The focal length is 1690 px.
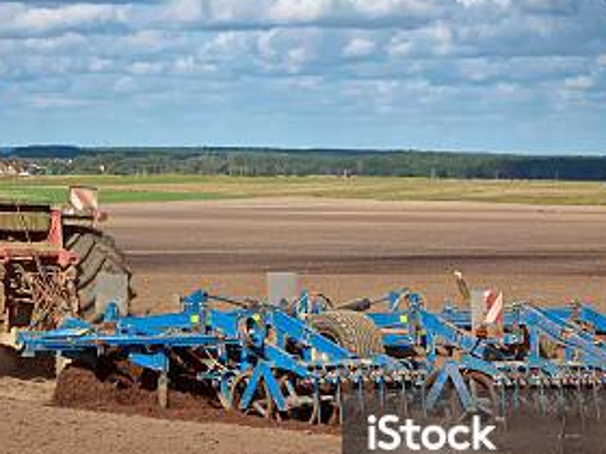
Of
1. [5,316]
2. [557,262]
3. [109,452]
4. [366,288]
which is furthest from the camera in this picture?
[557,262]

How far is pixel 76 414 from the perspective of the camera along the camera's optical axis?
44.4ft

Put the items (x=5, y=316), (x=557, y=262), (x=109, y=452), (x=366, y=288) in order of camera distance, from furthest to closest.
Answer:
(x=557, y=262) > (x=366, y=288) > (x=5, y=316) > (x=109, y=452)

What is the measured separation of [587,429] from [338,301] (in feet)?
44.6

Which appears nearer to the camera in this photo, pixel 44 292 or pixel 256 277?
pixel 44 292

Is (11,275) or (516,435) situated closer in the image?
(516,435)

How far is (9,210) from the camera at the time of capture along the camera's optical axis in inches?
640

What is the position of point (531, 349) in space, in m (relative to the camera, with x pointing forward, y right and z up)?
(13.29, 1.79, -0.96)

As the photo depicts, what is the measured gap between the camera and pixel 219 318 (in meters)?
13.5

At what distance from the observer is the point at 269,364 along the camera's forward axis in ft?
42.9

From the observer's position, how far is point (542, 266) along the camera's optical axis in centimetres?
3732

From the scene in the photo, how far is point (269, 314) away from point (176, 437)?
4.53ft

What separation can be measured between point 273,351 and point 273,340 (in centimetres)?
18

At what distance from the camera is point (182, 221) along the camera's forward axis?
217ft

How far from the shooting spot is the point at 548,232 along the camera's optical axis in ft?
193

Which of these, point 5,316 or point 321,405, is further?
point 5,316

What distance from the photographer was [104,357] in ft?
47.8

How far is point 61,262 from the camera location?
52.8ft

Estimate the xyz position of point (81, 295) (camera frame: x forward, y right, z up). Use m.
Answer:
(16.05, -2.12, -0.65)

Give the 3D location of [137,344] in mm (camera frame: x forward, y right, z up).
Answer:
(14014, -1382, -984)

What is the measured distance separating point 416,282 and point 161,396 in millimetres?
18198

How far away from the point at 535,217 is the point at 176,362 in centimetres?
6194

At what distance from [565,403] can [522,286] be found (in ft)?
59.1
